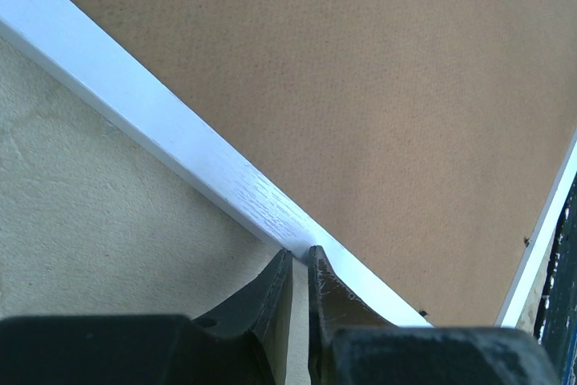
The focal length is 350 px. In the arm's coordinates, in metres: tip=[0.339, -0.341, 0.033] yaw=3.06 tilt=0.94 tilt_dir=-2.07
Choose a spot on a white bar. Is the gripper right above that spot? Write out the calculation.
White bar: at (46, 27)
Spot straight below the gripper: (284, 248)
Gap right in the picture ~ -0.090 m
Gap up in the picture ~ 0.080 m
Picture right, in the arm's axes = (cos(yaw), sin(yaw)) = (cos(3.06), sin(3.06)) = (-0.997, 0.082)
Picture up, in the arm's axes = (-sin(yaw), cos(yaw)) = (-0.082, -0.997)
Move = gap right * picture right + gap up * picture up = -0.090 * (-0.997, 0.082) + 0.080 * (-0.082, -0.997) = (0.083, -0.087) m
Target = tip + move = (0.339, -0.341) + (0.083, -0.087) = (0.422, -0.428) m
Distance to move = sqrt(0.083**2 + (-0.087)**2) = 0.120 m
Lined up (within 0.02 m)? 0.120 >= 0.02, so no
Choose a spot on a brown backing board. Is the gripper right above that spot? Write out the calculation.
Brown backing board: at (397, 106)
Spot straight below the gripper: (284, 248)
Gap right in the picture ~ 0.069 m
Gap up in the picture ~ 0.076 m
Picture right, in the arm's axes = (cos(yaw), sin(yaw)) = (cos(3.06), sin(3.06)) = (-0.997, 0.082)
Picture up, in the arm's axes = (-sin(yaw), cos(yaw)) = (-0.082, -0.997)
Move = gap right * picture right + gap up * picture up = 0.069 * (-0.997, 0.082) + 0.076 * (-0.082, -0.997) = (-0.075, -0.070) m
Target = tip + move = (0.339, -0.341) + (-0.075, -0.070) = (0.264, -0.411) m
Distance to move = sqrt((-0.075)**2 + (-0.070)**2) = 0.103 m
Lined up (within 0.02 m)? 0.103 >= 0.02, so no
